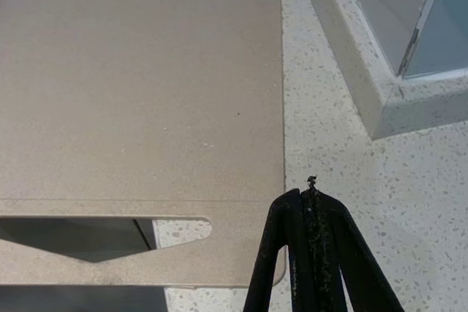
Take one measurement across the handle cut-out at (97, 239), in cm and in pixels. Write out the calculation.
True size ≈ 13.3 cm
Edge pixels: (1, 239), (192, 240)
Size in the image = √((192 − 1)² + (240 − 239)²) = 191 px
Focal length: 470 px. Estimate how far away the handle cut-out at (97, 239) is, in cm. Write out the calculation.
Distance from the camera = focal length × true size ÷ size in the image = 470 × 13.3 ÷ 191 = 32.7 cm
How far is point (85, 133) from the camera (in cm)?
34.1
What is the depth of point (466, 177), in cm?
32.7
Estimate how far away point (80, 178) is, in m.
0.33
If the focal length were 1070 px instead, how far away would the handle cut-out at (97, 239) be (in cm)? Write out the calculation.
Distance from the camera = focal length × true size ÷ size in the image = 1070 × 13.3 ÷ 191 = 74.5 cm
